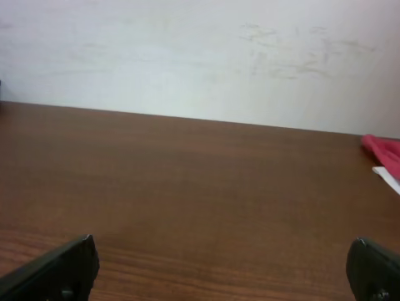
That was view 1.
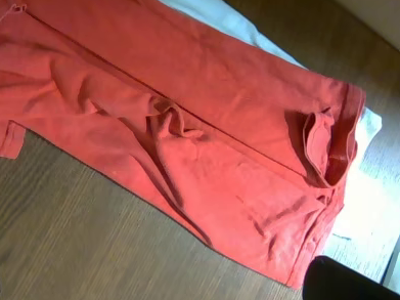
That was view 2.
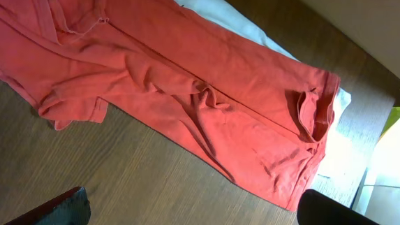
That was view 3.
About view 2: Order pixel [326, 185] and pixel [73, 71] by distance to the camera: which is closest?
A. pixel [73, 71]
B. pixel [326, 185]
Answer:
A
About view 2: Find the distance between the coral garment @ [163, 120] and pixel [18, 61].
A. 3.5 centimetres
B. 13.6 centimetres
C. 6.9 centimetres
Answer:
B
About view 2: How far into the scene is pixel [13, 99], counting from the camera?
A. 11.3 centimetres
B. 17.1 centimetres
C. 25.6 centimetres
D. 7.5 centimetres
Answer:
C
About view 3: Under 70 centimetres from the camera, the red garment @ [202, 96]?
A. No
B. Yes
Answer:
B
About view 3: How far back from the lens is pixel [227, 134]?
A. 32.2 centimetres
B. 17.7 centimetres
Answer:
A
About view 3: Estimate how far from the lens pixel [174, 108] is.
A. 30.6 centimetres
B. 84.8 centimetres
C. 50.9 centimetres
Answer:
A
